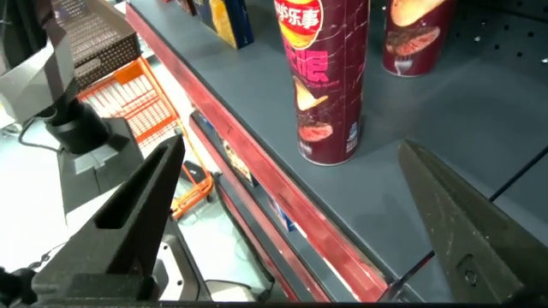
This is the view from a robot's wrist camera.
The spot at (282, 178) lies at roughly 12.3 inches from the camera.
Measured point to point, the spot at (282, 178) and the spot at (322, 86) are 4.9 inches apart.
As the crow flies, the spot at (385, 140) to the spot at (307, 206) is 4.6 inches.
The spot at (205, 236) and the spot at (241, 68) are 47.0 inches apart.
The spot at (480, 52) is at a depth of 14.6 inches.
The estimated depth of the spot at (307, 206) from the camera is 11.2 inches.
